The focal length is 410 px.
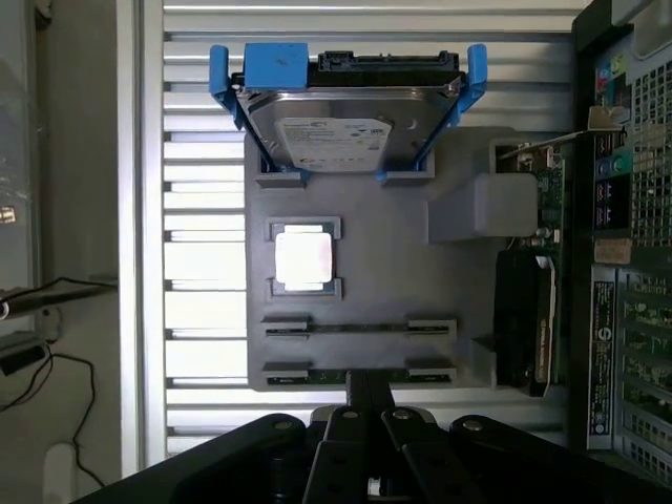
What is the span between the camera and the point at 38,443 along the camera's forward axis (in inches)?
46.72

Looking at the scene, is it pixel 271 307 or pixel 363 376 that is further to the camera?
pixel 271 307

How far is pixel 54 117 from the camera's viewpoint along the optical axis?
113.8cm

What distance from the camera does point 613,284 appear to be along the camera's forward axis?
0.315 m

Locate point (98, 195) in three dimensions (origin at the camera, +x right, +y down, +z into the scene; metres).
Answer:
(-0.655, -0.169, 1.133)

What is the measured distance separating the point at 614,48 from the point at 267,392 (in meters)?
0.363

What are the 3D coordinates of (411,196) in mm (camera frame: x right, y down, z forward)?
(59, -47, 324)

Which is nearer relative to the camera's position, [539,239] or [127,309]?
[539,239]

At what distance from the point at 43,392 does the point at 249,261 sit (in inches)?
47.97

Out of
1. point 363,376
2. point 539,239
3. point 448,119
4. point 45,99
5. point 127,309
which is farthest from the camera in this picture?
point 45,99

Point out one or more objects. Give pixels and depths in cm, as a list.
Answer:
- square processor chip [303,258]: 31.2 cm
- grey holder [400,263]: 32.5 cm

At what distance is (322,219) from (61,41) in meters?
1.255

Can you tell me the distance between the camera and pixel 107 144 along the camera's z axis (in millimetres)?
1131

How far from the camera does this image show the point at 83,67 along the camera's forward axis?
1.136 m

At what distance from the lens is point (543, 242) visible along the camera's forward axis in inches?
10.26

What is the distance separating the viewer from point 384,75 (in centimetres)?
17.6

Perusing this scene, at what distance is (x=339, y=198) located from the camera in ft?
1.064

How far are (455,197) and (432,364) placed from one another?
0.140 meters
